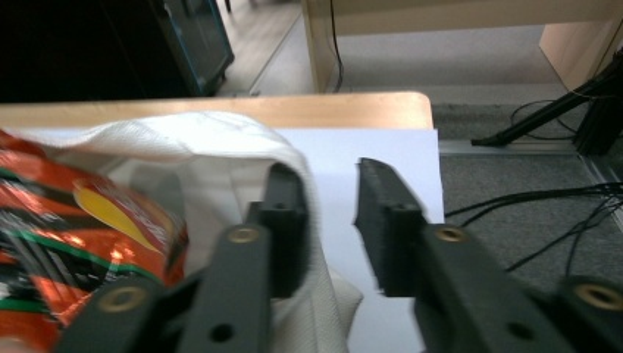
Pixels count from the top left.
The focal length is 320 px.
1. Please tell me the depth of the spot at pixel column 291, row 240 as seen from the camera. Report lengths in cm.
Close to 8.1 cm.
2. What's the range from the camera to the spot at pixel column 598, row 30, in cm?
The spot at pixel column 598, row 30 sits about 125.9 cm away.
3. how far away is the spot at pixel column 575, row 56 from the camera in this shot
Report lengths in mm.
I'd estimate 1405 mm.
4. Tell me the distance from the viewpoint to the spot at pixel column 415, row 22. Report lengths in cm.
I'd say 131.5 cm.
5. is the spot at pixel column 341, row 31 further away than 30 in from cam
yep
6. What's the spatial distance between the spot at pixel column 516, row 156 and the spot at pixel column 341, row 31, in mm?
That's roughly 876 mm.
